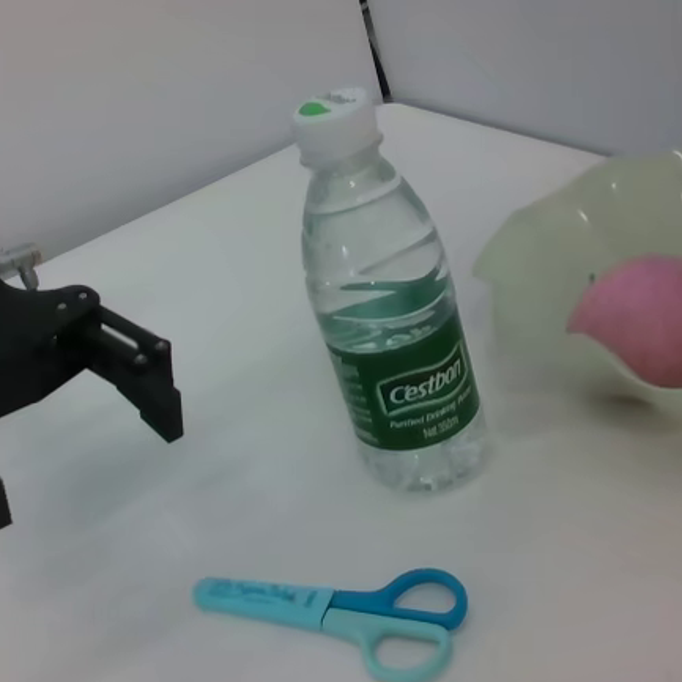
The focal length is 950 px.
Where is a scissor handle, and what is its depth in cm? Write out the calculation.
Pixel: (361, 629)
Edge pixels: (379, 681), (390, 617)
Apparent span = √((390 − 379)² + (681 − 617)²) = 65 px
Physical span ≈ 2.5 cm
Depth = focal length × physical span / apparent span = 950 × 2.5 / 65 = 36.5 cm
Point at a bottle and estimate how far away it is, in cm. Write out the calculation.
Pixel: (375, 263)
Edge pixels: (314, 309), (449, 273)
Apparent span = √((449 − 314)² + (309 − 273)²) = 140 px
Physical span ≈ 5.7 cm
Depth = focal length × physical span / apparent span = 950 × 5.7 / 140 = 38.7 cm
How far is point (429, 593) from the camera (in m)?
0.383
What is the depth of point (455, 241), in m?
0.630
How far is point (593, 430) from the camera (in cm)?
43.5
